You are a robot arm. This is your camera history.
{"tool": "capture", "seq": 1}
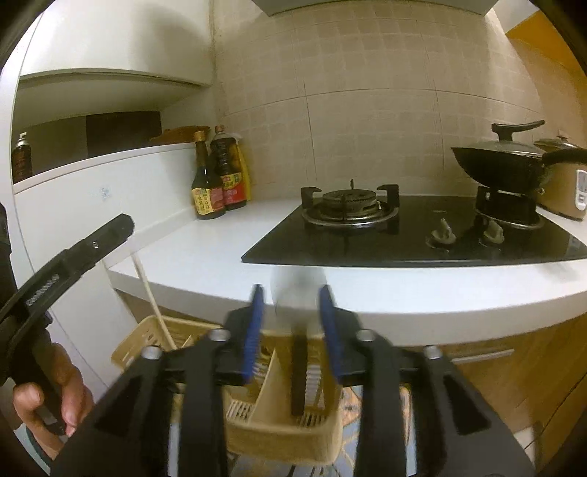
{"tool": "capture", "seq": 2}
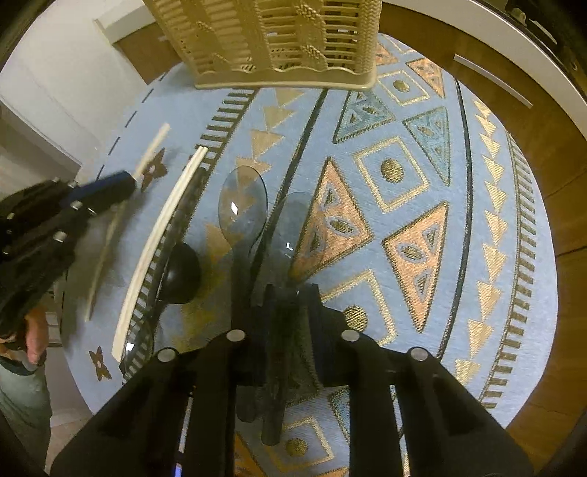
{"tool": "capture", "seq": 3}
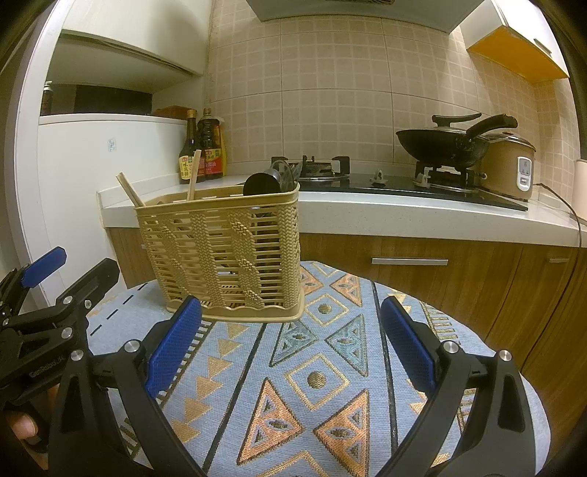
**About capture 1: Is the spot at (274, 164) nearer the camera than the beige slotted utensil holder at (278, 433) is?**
No

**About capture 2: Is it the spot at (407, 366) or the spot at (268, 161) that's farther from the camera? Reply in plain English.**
Farther: the spot at (268, 161)

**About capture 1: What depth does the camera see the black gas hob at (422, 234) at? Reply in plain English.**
About 33.8 centimeters from the camera.

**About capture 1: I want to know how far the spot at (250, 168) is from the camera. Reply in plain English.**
The camera is 81.5 centimeters from the spot at (250, 168).

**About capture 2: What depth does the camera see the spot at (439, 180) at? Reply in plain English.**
13.4 centimeters, roughly.

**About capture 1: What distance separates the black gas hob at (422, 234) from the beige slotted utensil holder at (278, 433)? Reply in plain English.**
It's about 35.6 centimeters.

